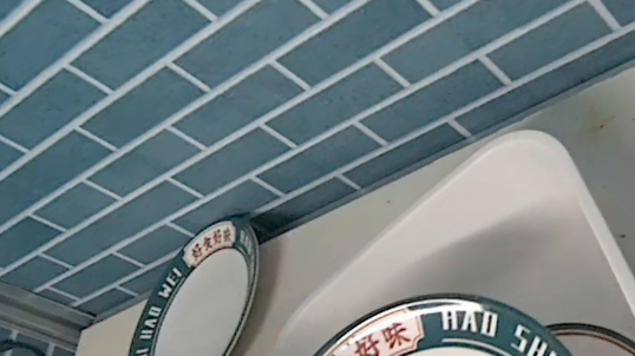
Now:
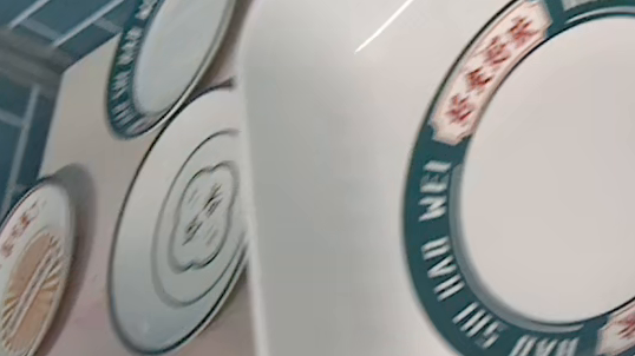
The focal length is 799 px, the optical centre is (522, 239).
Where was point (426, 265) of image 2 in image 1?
out of view
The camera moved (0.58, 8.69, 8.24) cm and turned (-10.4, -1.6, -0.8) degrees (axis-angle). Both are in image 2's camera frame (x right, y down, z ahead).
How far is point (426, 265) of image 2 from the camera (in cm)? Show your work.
Match in image 1: out of view, so can't triangulate
Depth ≈ 37.4 cm
